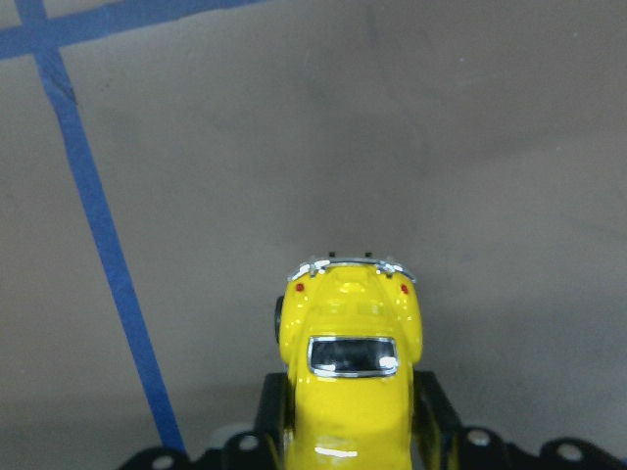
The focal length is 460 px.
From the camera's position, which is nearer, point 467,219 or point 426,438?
point 426,438

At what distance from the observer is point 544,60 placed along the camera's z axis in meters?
0.186

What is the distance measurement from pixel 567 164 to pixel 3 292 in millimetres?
261

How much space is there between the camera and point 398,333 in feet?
0.450

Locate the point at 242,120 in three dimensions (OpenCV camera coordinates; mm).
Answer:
(-31, -48, 190)

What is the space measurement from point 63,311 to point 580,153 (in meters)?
0.244

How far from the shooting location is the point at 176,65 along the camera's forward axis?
184 millimetres

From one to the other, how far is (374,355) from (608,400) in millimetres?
173

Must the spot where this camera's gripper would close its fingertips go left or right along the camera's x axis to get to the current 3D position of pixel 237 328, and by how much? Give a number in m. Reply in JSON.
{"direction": "left", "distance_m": 0.049}

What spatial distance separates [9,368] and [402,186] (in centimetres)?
20.7

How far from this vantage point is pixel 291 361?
143 millimetres

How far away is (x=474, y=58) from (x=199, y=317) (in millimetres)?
166

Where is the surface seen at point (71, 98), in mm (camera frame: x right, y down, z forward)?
(-101, -56, 187)

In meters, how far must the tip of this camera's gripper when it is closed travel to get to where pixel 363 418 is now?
0.031

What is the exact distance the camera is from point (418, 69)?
0.186 meters

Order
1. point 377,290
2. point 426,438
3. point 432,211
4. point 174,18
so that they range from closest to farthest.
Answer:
point 426,438, point 377,290, point 174,18, point 432,211

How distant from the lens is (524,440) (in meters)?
0.237

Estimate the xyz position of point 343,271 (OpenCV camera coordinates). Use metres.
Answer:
(0.009, 0.012, 0.150)

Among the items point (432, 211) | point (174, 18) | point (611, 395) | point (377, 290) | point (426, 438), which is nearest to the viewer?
point (426, 438)

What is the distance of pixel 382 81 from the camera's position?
18.7 centimetres

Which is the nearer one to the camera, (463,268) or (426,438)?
(426,438)

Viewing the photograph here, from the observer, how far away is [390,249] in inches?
8.16

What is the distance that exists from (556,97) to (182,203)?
165 mm

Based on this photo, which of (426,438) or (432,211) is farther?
(432,211)

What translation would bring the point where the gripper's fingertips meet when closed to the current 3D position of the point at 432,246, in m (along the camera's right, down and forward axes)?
(0.041, -0.053, 0.047)

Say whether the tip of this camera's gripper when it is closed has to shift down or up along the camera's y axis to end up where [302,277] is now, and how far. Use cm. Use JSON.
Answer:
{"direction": "up", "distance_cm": 4.3}

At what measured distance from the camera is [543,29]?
182 millimetres
